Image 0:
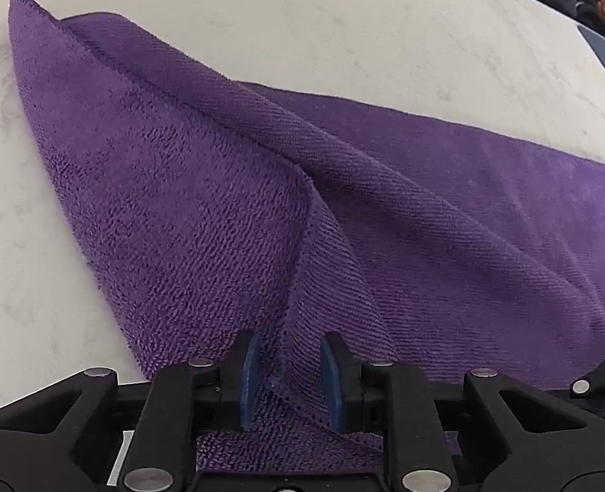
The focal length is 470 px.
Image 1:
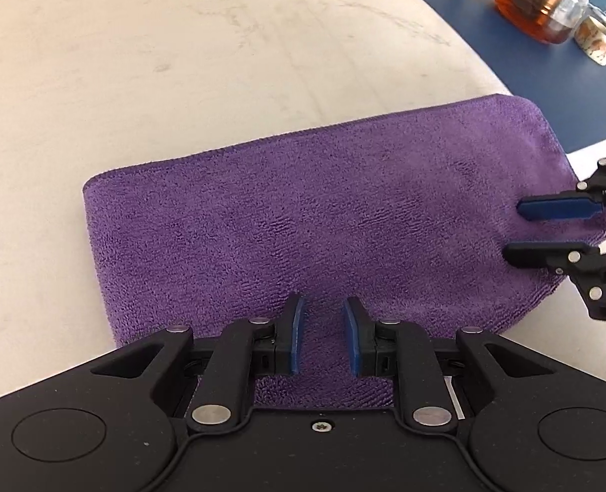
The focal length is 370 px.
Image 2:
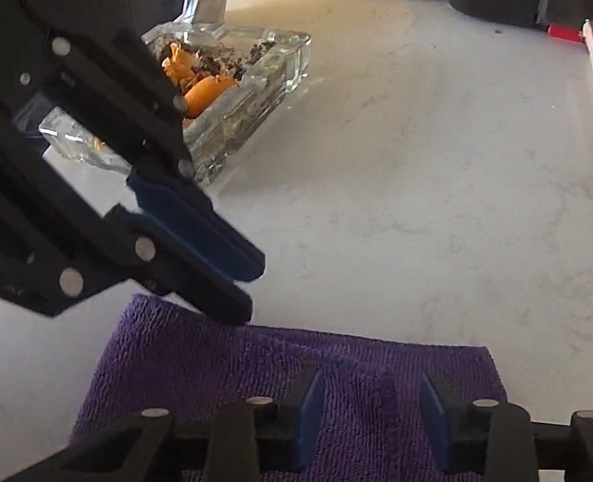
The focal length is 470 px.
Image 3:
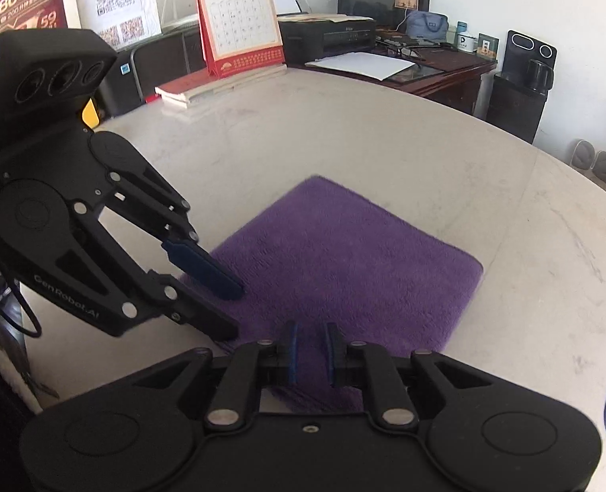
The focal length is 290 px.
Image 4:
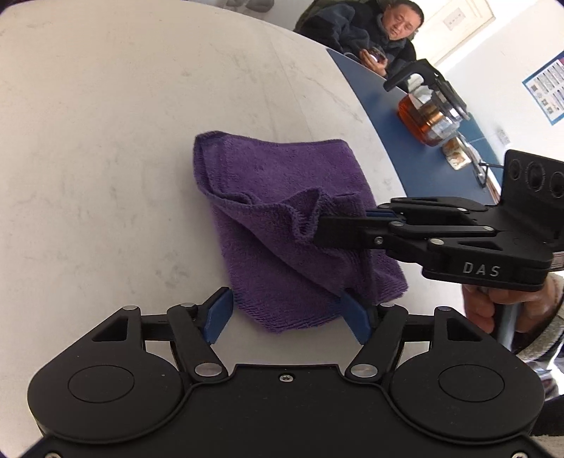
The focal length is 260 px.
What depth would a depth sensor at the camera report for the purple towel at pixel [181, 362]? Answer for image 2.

That's 16.7 centimeters.

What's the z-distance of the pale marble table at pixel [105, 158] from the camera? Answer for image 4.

15.2 centimeters or so.

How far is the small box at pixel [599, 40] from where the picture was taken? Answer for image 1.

40.2 centimeters.

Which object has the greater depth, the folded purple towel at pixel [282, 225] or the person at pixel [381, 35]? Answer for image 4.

The person, by depth.

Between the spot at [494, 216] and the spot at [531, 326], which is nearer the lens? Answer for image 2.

The spot at [531, 326] is in front.

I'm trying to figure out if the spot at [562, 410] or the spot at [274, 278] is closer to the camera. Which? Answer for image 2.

It's the spot at [562, 410].

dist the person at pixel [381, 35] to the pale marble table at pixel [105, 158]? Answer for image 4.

Somewhere around 135.0 centimeters.

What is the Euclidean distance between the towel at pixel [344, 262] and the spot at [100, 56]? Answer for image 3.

approx 20.4 centimeters

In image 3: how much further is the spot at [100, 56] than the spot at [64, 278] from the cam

2.3 centimeters behind.

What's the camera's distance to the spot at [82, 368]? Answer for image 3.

Roughly 16.9 centimeters.

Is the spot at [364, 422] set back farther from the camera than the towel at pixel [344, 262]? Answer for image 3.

No

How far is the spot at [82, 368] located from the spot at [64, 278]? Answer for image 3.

Estimated: 14.1 centimeters.

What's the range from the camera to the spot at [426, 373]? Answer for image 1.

Roughly 7.7 centimeters from the viewpoint.

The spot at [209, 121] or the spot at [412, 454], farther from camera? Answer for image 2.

The spot at [209, 121] is the farther one.

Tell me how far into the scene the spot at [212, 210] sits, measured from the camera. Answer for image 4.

Its depth is about 18.1 centimeters.

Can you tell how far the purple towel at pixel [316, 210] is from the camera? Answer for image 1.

Maybe 18.4 centimeters.

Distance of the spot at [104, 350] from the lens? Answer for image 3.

It's roughly 18.1 centimeters from the lens.

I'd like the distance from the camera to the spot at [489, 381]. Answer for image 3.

Close to 6.1 centimeters.

